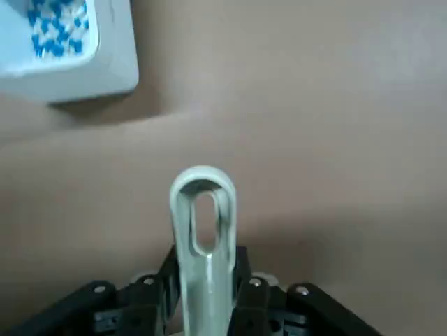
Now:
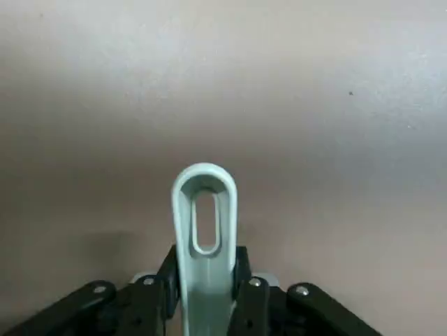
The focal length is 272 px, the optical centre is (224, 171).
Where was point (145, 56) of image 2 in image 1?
[162, 228]
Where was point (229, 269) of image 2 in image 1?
moved
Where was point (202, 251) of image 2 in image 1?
moved
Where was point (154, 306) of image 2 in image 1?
on the gripper
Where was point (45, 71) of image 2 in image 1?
[99, 244]
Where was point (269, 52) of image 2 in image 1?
[244, 218]
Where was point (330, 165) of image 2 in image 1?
hidden
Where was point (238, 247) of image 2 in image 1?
on the gripper
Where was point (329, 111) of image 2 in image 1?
[287, 254]
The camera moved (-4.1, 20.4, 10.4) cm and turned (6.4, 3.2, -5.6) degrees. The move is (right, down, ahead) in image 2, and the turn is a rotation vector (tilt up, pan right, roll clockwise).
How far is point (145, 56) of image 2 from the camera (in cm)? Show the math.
Same point in image 1: (162, 228)
Lens distortion: small
With the camera's turn undone = (162, 228) rotated by (-6.4, -3.2, 5.6) degrees = (137, 254)
Disparity in y = 254 − 56 = 198 px
Pixels from centre = 254 − 171 = 83 px
Depth = (focal length × move down − pixels from centre × move ahead) / disparity = (272 × 20.4 − 83 × 10.4) / 198 = (5548.8 − 863.2) / 198 = 4685.6 / 198 = 23.7 cm
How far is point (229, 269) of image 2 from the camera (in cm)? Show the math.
Same point in image 1: it moved, so can't triangulate
Estimated depth ≈ 12.9 cm
